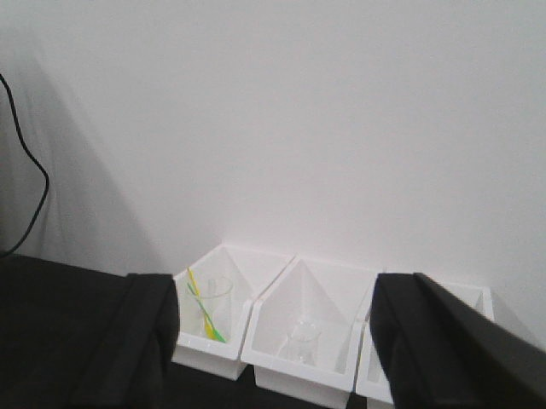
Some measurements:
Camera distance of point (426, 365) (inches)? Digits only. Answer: 3.1
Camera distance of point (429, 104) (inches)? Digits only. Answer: 24.9
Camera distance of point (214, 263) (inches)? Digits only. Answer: 30.6
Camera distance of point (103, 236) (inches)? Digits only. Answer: 37.5
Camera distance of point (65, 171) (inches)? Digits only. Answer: 37.4
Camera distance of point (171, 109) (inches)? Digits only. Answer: 31.8
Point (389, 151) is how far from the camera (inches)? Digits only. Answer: 26.4
